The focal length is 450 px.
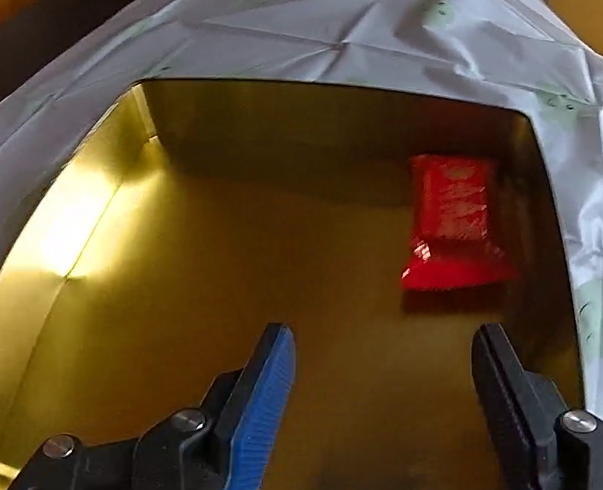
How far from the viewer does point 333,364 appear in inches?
8.58

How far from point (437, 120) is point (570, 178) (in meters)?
0.11

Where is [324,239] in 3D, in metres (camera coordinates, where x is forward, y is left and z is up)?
(0.263, -0.013, 0.003)

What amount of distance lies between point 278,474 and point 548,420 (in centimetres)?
14.7

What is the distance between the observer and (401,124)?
280 millimetres

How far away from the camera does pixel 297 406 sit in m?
0.21

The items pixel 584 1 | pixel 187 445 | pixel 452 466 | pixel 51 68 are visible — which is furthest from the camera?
pixel 584 1

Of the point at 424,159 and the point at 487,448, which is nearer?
the point at 487,448

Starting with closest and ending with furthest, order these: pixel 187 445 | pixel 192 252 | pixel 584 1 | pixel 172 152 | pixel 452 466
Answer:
pixel 187 445 → pixel 452 466 → pixel 192 252 → pixel 172 152 → pixel 584 1

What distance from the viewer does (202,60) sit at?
1.309ft

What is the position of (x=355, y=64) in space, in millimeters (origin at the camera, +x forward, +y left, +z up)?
(372, -44, 157)

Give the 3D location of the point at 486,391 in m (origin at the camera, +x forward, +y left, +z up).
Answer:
(0.096, -0.042, -0.035)

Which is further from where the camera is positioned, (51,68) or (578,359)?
(51,68)

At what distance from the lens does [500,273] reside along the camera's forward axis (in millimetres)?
214

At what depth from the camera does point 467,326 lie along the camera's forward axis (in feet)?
0.73

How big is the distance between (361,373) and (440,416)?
44mm

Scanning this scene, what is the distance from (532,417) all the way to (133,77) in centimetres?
42.7

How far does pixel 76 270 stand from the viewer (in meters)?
0.26

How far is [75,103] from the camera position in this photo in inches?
14.95

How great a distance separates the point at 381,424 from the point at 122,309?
15.4cm

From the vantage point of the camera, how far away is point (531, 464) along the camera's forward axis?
0.216 ft

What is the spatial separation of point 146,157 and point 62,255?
0.10 m

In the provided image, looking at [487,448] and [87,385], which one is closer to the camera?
[487,448]
